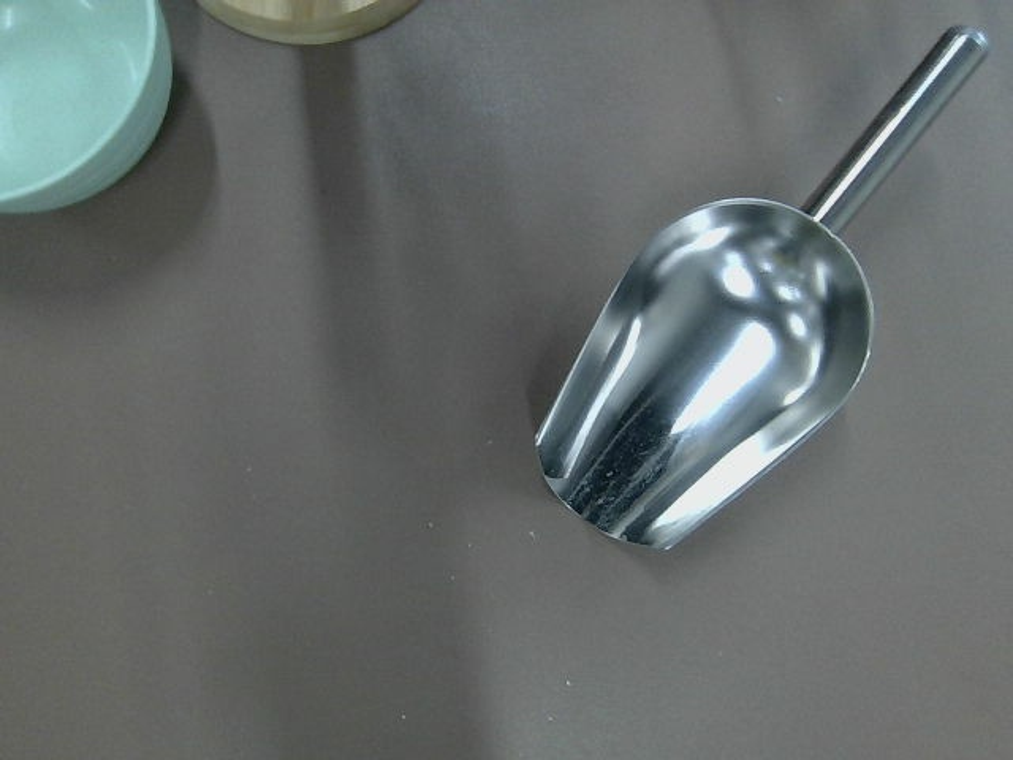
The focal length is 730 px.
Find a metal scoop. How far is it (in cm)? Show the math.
Pixel: (725, 347)
Endpoints: (717, 201), (860, 374)
Span in the image = sqrt((860 - 717)^2 + (374 - 201)^2) = 224 px
Real span ≈ 8.8 cm
Distance from the camera = focal length * real span / span in the image = 730 * 8.8 / 224 = 28.7 cm
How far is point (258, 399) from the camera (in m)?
0.325
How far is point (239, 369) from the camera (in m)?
0.326
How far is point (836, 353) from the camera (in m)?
0.289
